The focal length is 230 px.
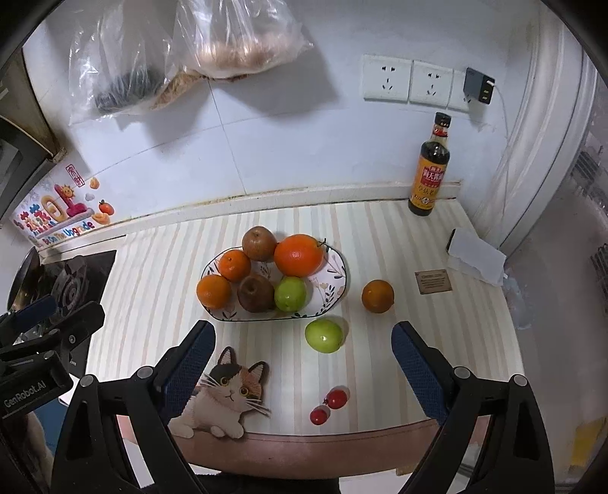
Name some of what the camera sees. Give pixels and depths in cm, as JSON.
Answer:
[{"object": "dark sauce bottle", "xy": [429, 167], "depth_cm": 38.6}, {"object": "patterned plate", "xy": [336, 279], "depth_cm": 41.0}, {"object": "counter", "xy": [380, 236], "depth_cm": 47.2}, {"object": "small orange", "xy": [378, 295], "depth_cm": 35.0}, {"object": "cat-shaped mat", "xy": [224, 395], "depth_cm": 32.8}]

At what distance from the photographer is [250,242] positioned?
39.5 centimetres

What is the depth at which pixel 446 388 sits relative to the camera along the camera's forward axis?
6.1 centimetres

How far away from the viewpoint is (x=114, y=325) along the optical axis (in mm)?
413

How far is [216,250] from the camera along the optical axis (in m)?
0.497

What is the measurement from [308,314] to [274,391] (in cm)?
13.7

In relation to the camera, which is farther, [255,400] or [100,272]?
[100,272]

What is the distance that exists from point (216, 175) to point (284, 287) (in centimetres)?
29.6

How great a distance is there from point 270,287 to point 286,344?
0.321ft

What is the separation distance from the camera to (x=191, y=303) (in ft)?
1.411

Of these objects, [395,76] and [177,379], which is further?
[395,76]

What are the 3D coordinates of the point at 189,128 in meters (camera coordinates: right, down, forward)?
(-0.216, -0.251, 0.363)

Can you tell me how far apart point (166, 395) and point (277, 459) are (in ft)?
1.071

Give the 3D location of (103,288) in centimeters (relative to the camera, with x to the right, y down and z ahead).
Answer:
(-55.3, 7.8, 47.6)

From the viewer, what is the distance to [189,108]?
1.074ft

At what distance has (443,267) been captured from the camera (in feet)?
1.360

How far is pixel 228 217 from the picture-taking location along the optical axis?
549 mm

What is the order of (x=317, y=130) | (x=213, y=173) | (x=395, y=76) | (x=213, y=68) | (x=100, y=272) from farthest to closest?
(x=100, y=272), (x=213, y=173), (x=317, y=130), (x=395, y=76), (x=213, y=68)
